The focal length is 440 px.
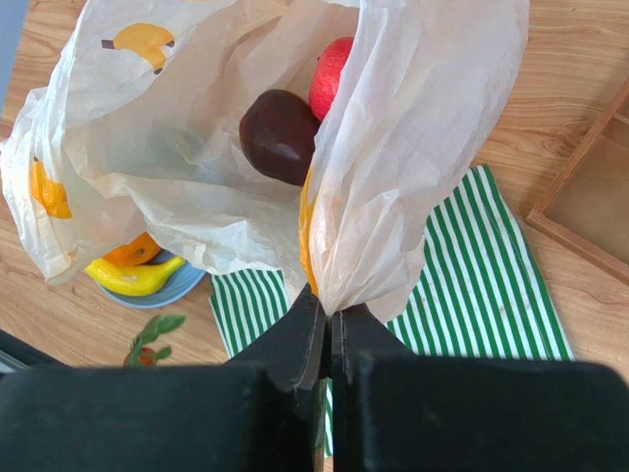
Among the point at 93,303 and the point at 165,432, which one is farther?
the point at 93,303

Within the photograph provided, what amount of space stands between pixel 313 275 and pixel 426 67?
70mm

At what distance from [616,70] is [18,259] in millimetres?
692

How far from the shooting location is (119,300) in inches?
18.79

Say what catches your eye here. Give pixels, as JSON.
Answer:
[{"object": "plastic bag", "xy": [206, 144]}, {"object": "red apple", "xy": [334, 73]}, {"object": "dark purple-brown fruit", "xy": [279, 134]}]

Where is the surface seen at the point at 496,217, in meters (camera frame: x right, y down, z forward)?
(0.147, -0.015, 0.348)

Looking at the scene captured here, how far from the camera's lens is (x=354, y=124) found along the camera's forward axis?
12.0 cm

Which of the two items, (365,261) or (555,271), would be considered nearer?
(365,261)

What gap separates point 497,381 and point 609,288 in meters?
0.36

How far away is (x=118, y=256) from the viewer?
438mm

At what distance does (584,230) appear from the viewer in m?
0.33

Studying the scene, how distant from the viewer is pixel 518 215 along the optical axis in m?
0.35

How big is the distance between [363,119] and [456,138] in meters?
0.03

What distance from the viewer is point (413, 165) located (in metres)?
0.13

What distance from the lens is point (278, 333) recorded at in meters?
0.10

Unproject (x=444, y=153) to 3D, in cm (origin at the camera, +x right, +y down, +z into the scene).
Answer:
(3.9, -2.5, 13.0)

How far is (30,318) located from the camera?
56.7cm

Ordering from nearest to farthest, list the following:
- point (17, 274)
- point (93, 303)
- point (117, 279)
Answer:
point (117, 279) → point (93, 303) → point (17, 274)
